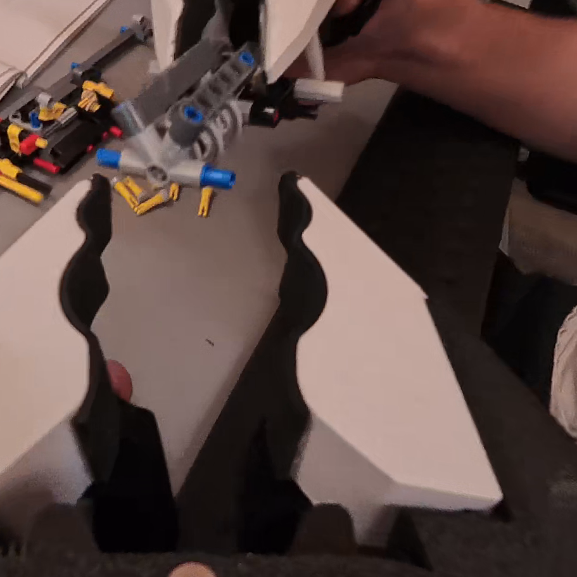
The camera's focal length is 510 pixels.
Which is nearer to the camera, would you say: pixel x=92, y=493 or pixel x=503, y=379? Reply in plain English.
The nearer one is pixel x=503, y=379.
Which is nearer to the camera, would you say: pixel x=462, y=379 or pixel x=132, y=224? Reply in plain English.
The nearer one is pixel x=462, y=379.
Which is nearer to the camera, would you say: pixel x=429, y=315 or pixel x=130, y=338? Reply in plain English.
The nearer one is pixel x=429, y=315.
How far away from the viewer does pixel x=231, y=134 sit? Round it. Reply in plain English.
I'd estimate 15 cm.
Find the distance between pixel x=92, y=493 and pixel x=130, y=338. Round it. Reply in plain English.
Around 7 cm.
